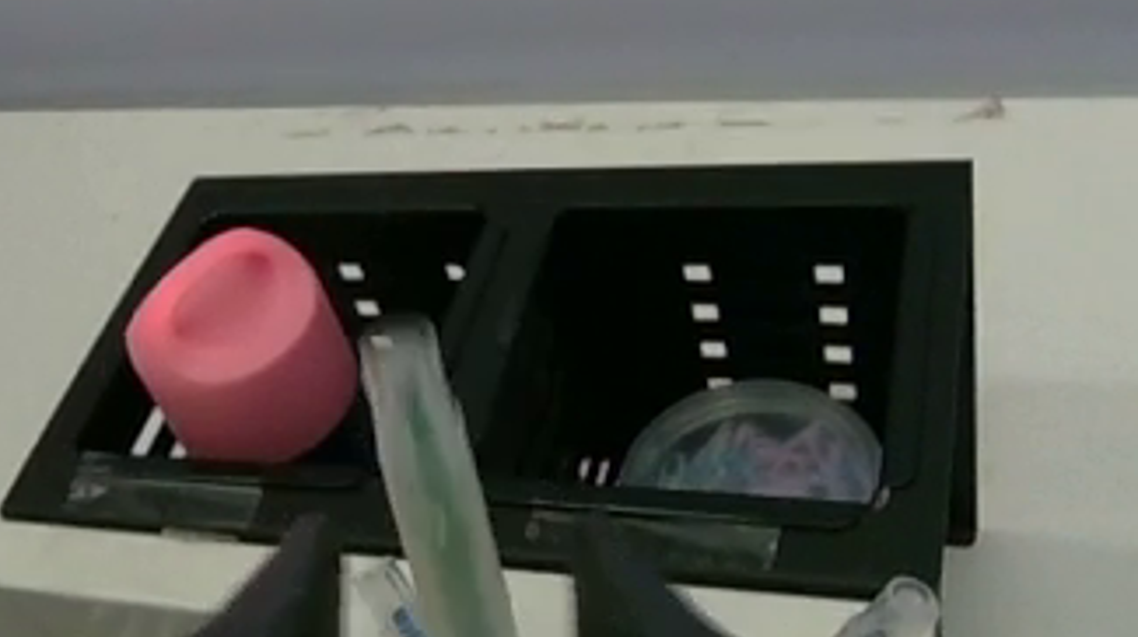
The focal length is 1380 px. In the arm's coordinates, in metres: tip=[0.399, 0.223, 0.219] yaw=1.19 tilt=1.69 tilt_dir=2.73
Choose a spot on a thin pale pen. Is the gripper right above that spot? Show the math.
Thin pale pen: at (449, 495)
Spot straight below the gripper: (456, 523)
Offset right in the image ≈ 0.001 m
Offset up in the image ≈ -0.004 m
Image right, in the arm's axes = (cos(yaw), sin(yaw)) = (cos(1.19), sin(1.19)) = (0.372, 0.928)
Image up, in the arm's axes = (-sin(yaw), cos(yaw)) = (-0.928, 0.372)
Move = offset right × image right + offset up × image up = 0.001 × (0.372, 0.928) + (-0.004) × (-0.928, 0.372) = (0.004, -0.001) m
Goal = tip + move = (0.399, 0.223) + (0.004, -0.001) = (0.403, 0.222) m
Distance to move = √(0.004² + (-0.001)²) = 0.004 m
Lined up (within 0.02 m)? 0.004 < 0.02, so yes
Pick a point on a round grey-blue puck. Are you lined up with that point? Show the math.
Round grey-blue puck: at (754, 446)
Spot straight below the gripper: (456, 523)
Offset right in the image ≈ 0.032 m
Offset up in the image ≈ 0.120 m
Image right, in the arm's axes = (cos(yaw), sin(yaw)) = (cos(1.19), sin(1.19)) = (0.372, 0.928)
Image up, in the arm's axes = (-sin(yaw), cos(yaw)) = (-0.928, 0.372)
Move = offset right × image right + offset up × image up = 0.032 × (0.372, 0.928) + 0.120 × (-0.928, 0.372) = (-0.099, 0.074) m
Goal = tip + move = (0.399, 0.223) + (-0.099, 0.074) = (0.300, 0.297) m
Distance to move = √((-0.099)² + 0.074²) = 0.124 m
Lined up (within 0.02 m)? 0.124 ≥ 0.02, so no
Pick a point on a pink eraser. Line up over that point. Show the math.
Pink eraser: at (239, 341)
Spot straight below the gripper: (456, 523)
Offset right in the image ≈ -0.062 m
Offset up in the image ≈ 0.103 m
Image right, in the arm's axes = (cos(yaw), sin(yaw)) = (cos(1.19), sin(1.19)) = (0.372, 0.928)
Image up, in the arm's axes = (-sin(yaw), cos(yaw)) = (-0.928, 0.372)
Move = offset right × image right + offset up × image up = -0.062 × (0.372, 0.928) + 0.103 × (-0.928, 0.372) = (-0.119, -0.019) m
Goal = tip + move = (0.399, 0.223) + (-0.119, -0.019) = (0.280, 0.204) m
Distance to move = √((-0.119)² + (-0.019)²) = 0.121 m
Lined up to begin with (within 0.02 m)? 0.121 ≥ 0.02, so no
